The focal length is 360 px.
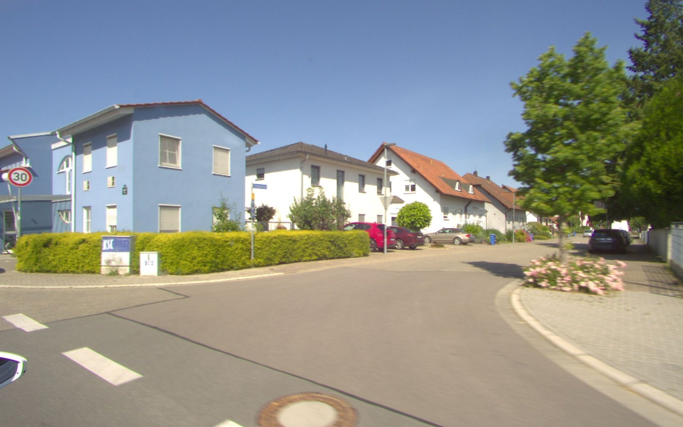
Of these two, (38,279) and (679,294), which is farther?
(38,279)

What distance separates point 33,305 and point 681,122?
21.8 meters

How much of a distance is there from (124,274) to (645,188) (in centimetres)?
1945

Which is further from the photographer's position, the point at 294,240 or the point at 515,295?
the point at 294,240

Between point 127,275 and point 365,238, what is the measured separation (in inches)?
382

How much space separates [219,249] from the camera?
35.1 feet

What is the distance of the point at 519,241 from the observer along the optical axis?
4042 cm

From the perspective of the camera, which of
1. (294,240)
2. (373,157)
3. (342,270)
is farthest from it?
(373,157)

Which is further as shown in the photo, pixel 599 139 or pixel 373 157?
pixel 373 157

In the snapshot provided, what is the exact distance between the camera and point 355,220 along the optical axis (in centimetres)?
2623

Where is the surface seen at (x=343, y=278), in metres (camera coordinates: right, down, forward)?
(0.06, 1.82, 10.27)

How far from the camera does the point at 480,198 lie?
45.2 meters

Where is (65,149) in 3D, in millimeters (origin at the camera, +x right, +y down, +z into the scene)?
(-14966, -3324, 19348)

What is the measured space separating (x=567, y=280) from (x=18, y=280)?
13.9m

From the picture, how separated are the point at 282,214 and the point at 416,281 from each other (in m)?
14.5

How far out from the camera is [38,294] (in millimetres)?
7771

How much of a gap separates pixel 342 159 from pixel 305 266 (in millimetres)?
17068

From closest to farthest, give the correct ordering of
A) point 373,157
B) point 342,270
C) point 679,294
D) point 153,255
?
point 679,294
point 153,255
point 342,270
point 373,157

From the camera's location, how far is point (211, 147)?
16486 mm

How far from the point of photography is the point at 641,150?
15695mm

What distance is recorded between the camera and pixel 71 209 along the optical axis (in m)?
18.6

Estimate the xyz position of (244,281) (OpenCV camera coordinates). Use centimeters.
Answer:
(-267, 180, 977)

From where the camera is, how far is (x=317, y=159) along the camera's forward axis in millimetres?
22254
